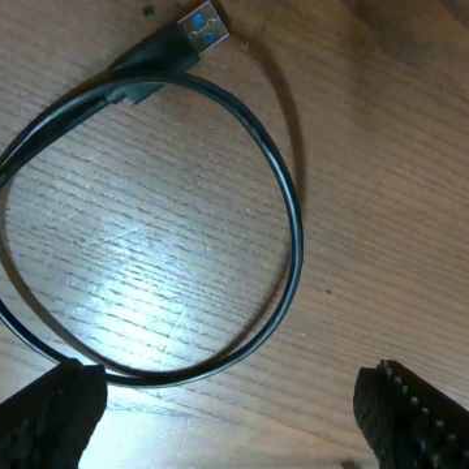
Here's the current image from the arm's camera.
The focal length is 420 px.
Q1. L/R offset to the pale brown board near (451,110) from the tips?
A1. Right by 8.4 cm.

Q2. Check the wrist cam and decide if the hand goes up or down to aim at the pale brown board.
A2. Up.

Q3. Forward gap along the gripper's pointing direction between gripper tips and the pale brown board?
A3. Roughly 9.4 cm.

